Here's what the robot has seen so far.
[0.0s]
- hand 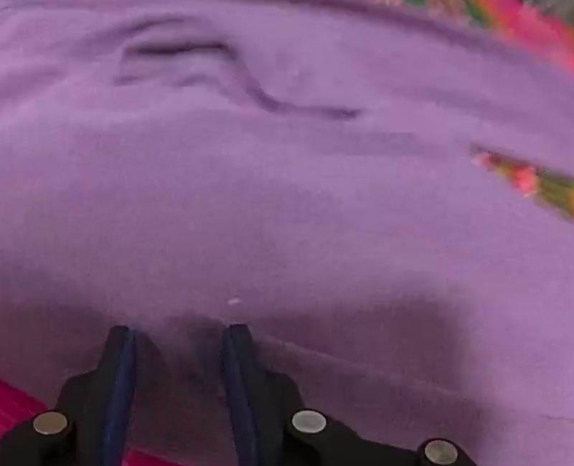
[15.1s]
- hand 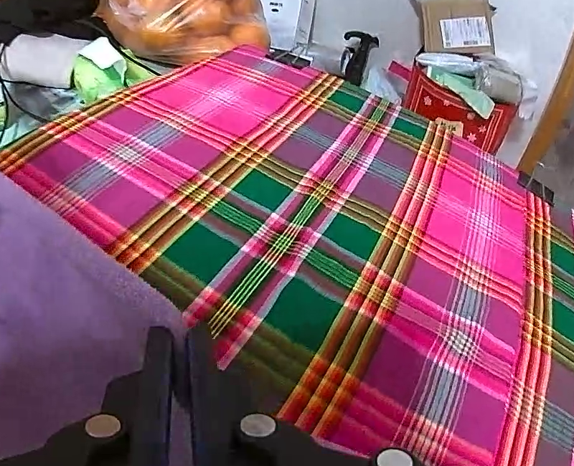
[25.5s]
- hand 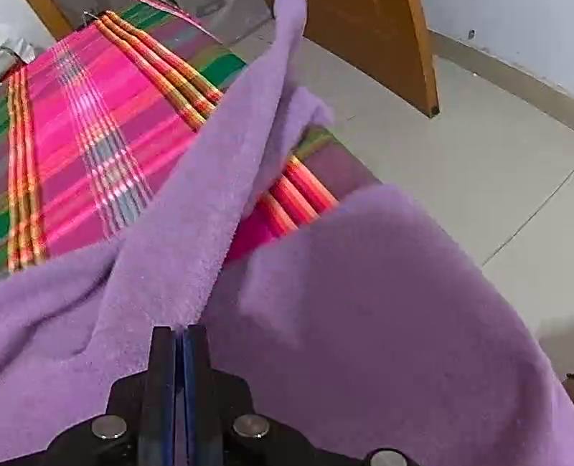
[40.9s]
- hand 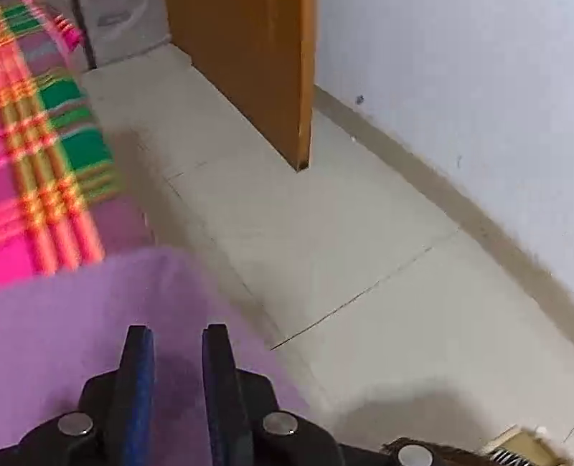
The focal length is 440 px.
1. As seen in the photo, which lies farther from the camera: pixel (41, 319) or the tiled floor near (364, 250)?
The tiled floor near (364, 250).
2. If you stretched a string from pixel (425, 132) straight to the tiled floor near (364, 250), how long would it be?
Approximately 35.8 centimeters.
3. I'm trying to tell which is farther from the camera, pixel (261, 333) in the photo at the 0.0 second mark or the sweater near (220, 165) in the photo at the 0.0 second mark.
The sweater near (220, 165) in the photo at the 0.0 second mark.
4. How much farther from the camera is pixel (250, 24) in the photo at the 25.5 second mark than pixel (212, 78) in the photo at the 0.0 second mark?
158.2 centimeters.
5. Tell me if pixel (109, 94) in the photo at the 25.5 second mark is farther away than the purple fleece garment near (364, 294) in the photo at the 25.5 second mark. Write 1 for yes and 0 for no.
1
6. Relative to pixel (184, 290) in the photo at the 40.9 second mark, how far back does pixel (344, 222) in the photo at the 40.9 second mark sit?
Approximately 97.6 centimeters.
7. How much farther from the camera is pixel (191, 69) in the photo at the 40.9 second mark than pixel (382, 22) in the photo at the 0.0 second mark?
131.8 centimeters.
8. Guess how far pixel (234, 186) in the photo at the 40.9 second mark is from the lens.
Approximately 120.7 centimeters.
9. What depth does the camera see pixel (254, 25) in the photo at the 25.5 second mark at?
Approximately 181.2 centimeters.
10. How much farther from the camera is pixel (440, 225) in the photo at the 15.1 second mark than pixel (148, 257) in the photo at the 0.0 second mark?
20.1 centimeters.
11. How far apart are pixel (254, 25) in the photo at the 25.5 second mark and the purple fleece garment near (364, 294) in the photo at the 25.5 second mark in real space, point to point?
Approximately 191.3 centimeters.
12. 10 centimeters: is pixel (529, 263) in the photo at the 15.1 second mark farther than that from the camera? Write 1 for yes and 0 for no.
1
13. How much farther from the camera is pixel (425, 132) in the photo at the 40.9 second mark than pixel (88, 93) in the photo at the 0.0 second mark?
92.4 centimeters.
